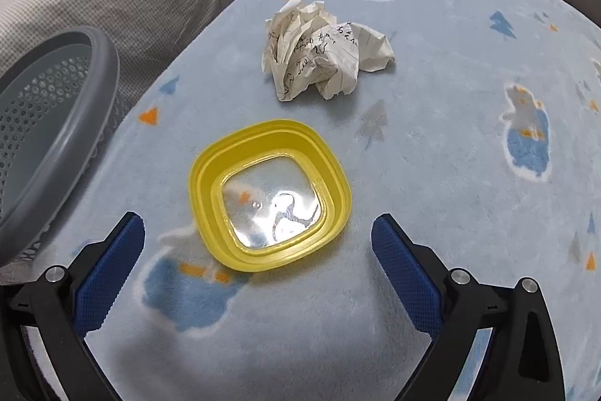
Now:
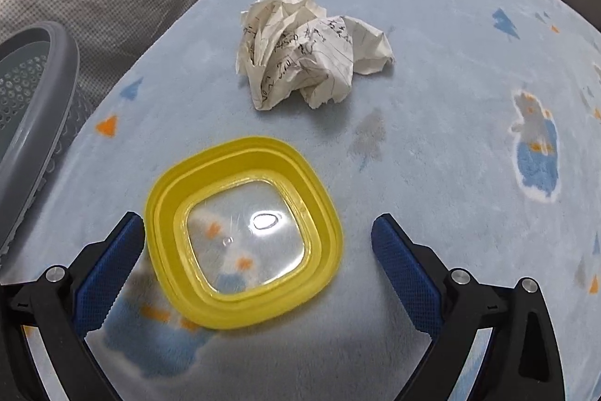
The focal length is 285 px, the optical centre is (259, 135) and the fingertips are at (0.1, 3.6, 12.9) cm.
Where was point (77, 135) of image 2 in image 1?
[119, 126]
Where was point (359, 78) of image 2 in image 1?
[365, 74]
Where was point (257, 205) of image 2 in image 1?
[281, 176]
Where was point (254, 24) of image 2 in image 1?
[277, 30]
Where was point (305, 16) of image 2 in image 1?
[319, 23]
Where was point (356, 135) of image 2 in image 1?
[362, 121]
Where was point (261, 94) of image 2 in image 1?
[283, 88]
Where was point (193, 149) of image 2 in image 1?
[227, 132]
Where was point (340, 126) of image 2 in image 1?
[349, 114]
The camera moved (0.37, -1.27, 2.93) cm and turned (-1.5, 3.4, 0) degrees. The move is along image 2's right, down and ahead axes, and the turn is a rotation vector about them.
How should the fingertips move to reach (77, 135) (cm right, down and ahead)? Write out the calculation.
In image 1: (119, 126)
Lens distortion: too large to triangulate
Depth by eye ≈ 15.6 cm
Right of the camera ≈ -11.7 cm
Down from the camera ≈ 0.0 cm
Offset = (right, down, depth) − fingertips = (-11.7, 0.0, 15.6) − (0.1, 3.6, 12.9) = (-11.8, -3.6, 2.7) cm
Is that point where the fingertips would close? no
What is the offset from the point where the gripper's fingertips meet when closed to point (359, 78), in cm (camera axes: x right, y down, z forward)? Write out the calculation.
In image 1: (365, 74)
Lens distortion: too large to triangulate
Depth by eye ≈ 15.7 cm
Right of the camera ≈ 5.9 cm
Down from the camera ≈ -3.4 cm
Offset = (right, down, depth) − fingertips = (5.9, -3.4, 15.7) − (0.1, 3.6, 12.9) = (5.8, -7.0, 2.8) cm
Is that point where the fingertips would close? no
